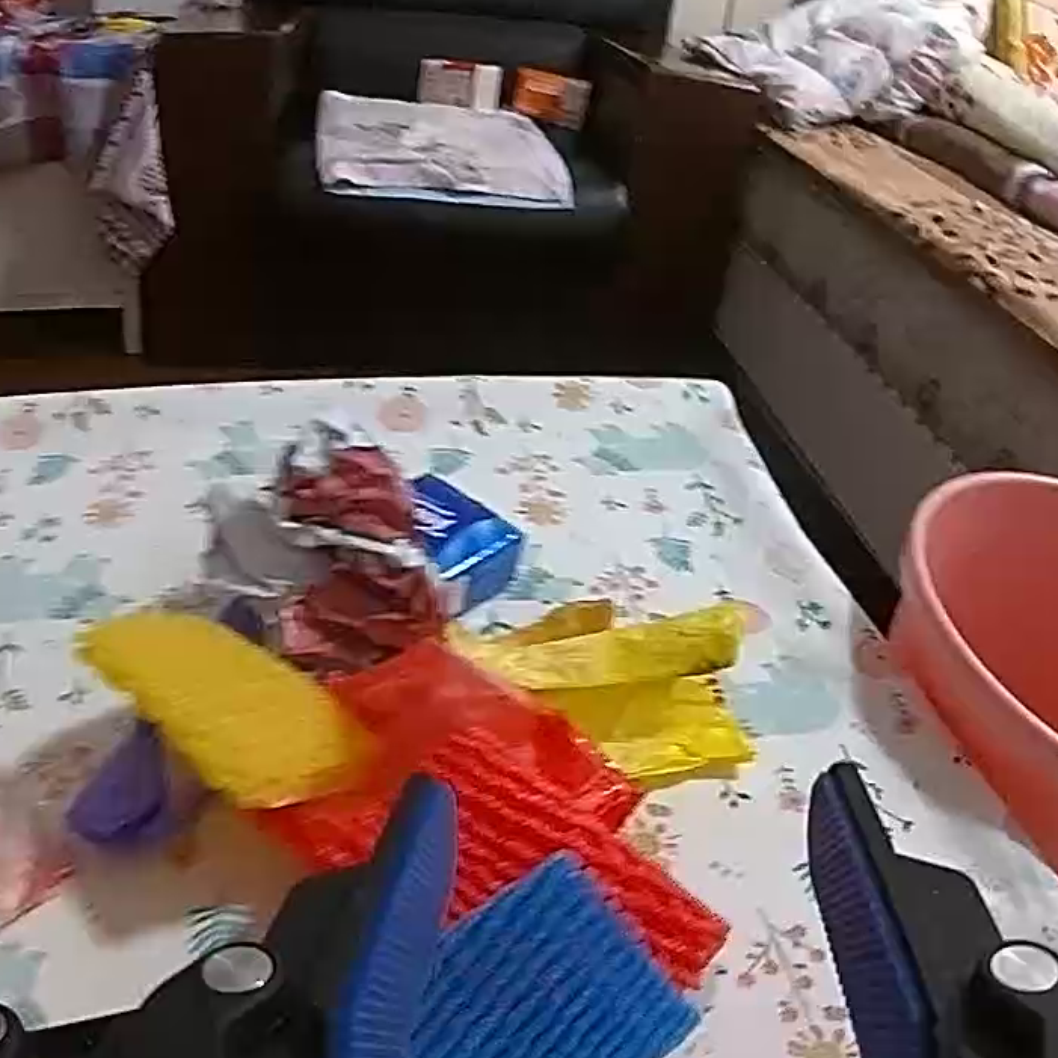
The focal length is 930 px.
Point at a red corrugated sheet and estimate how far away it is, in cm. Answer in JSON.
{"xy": [509, 784], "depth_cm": 21.9}
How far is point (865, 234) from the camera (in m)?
1.101
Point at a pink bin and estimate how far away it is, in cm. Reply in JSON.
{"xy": [1052, 768], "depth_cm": 28.3}
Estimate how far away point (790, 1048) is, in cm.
22.0
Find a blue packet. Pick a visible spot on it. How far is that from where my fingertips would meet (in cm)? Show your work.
Where the fingertips would meet: at (628, 797), depth ≈ 13.1 cm
Blue packet: at (464, 535), depth ≈ 32.6 cm
Ahead = object depth - fingertip depth = 32.6 - 13.1 = 19.5 cm
Right of the fingertips ≈ -5.9 cm
Down from the fingertips ≈ -4.2 cm
Distance = √(ahead² + right² + down²) = √(19.5² + (-5.9)² + (-4.2)²) = 20.8 cm
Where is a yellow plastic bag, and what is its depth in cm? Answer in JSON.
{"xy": [645, 663], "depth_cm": 28.4}
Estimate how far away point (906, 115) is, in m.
1.386
